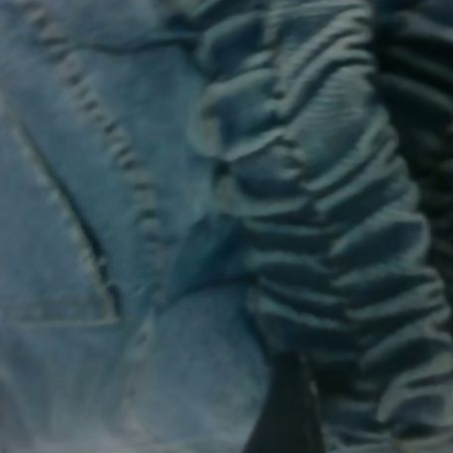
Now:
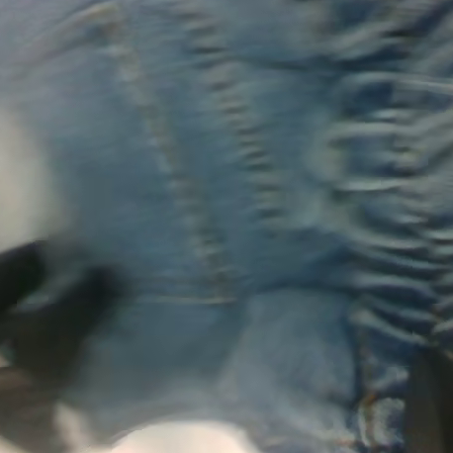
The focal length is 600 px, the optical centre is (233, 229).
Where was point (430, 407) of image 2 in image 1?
on the gripper
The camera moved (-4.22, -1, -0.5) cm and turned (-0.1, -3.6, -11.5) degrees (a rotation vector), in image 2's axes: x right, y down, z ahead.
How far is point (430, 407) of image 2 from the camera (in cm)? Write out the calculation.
Same point in image 1: it moves with the camera, so can't triangulate
Depth by eye ≈ 10.0 cm
